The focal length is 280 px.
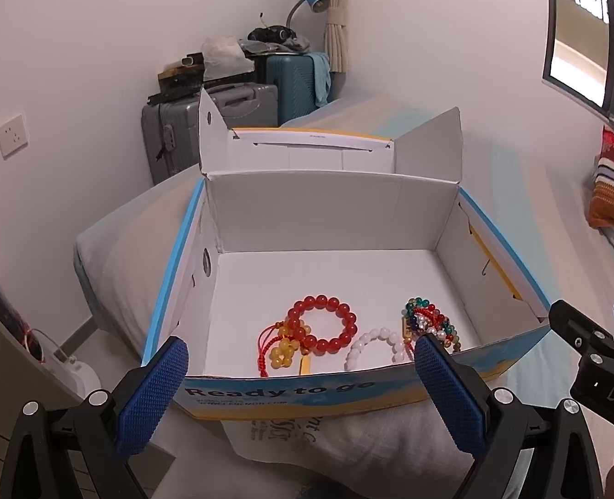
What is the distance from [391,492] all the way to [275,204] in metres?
0.398

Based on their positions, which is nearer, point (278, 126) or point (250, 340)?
point (250, 340)

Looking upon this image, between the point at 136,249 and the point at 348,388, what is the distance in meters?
0.368

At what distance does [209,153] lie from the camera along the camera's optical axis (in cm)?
34.1

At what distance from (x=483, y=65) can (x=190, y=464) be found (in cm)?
183.6

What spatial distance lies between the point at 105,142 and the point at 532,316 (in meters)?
1.038

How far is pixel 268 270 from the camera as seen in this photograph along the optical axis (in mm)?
357

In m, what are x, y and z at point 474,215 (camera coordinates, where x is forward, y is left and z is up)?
(0.309, -0.212, 0.045)

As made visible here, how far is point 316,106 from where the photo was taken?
116.1cm

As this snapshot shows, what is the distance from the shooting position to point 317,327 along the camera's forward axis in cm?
29.8

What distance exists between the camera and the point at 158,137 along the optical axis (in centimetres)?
73.1

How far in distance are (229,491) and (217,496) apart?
37 millimetres

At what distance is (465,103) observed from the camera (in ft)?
3.367

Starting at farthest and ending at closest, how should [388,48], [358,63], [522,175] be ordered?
[358,63], [388,48], [522,175]

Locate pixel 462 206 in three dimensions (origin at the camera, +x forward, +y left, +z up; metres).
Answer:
(0.333, -0.208, 0.059)

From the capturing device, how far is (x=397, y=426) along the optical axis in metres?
0.224

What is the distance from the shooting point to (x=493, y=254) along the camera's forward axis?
275 mm

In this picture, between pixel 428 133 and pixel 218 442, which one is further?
pixel 218 442

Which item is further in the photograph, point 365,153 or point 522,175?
point 522,175

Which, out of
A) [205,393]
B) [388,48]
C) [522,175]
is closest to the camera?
[205,393]

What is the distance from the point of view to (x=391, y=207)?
1.169 feet

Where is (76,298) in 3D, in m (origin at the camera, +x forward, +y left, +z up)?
(0.716, 0.790, -0.158)

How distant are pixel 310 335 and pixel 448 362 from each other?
204 mm
